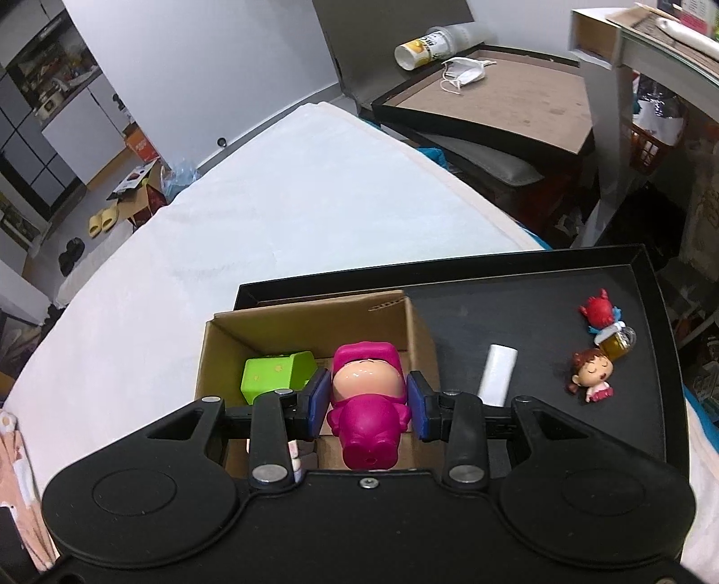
<question>What's the camera-distance offset of the surface at (162,151) beyond the surface at (642,261)? Answer in a sentence.</question>
<answer>The surface at (162,151) is farther by 88.4cm.</answer>
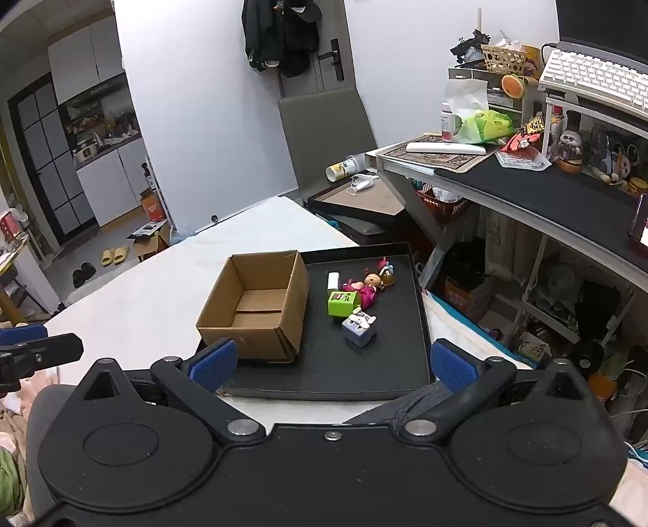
<question>What's the camera-distance offset of the surface at (167,169) beyond the surface at (420,65)? Answer in a sentence.</question>
<answer>The surface at (167,169) is farther by 68.2cm.</answer>
